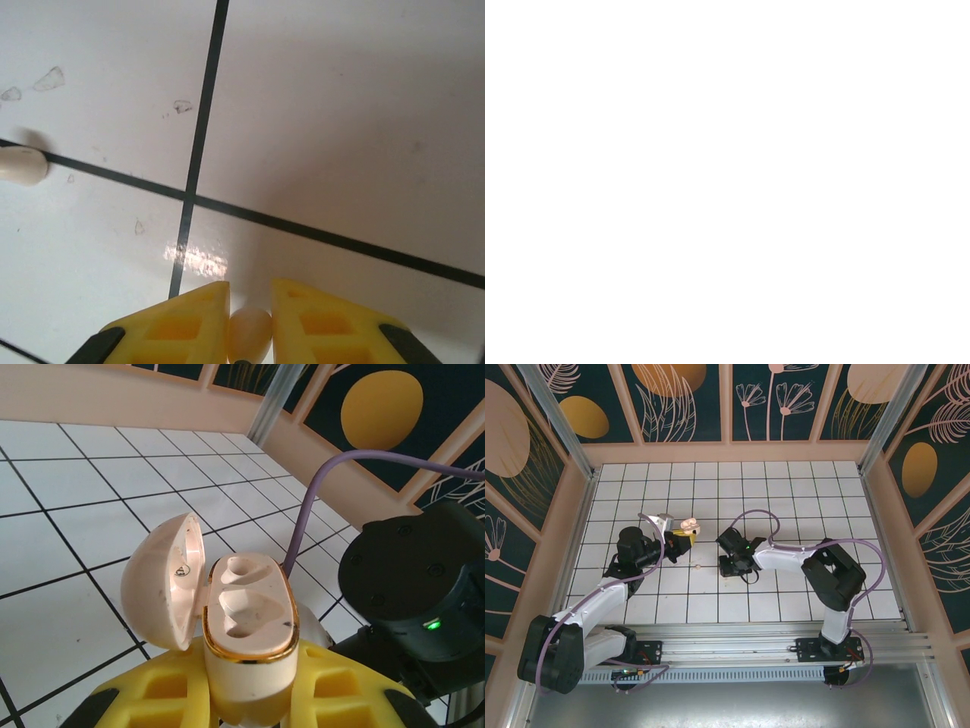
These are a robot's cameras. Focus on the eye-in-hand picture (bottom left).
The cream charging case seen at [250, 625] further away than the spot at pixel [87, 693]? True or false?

false

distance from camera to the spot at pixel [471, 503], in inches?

24.6 inches

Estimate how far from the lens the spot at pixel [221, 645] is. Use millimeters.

61 millimeters

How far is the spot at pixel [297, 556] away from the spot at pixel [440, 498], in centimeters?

39.2 centimeters

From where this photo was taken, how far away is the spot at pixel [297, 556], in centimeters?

51.6 centimeters

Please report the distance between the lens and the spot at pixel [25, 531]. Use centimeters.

31.5 centimeters

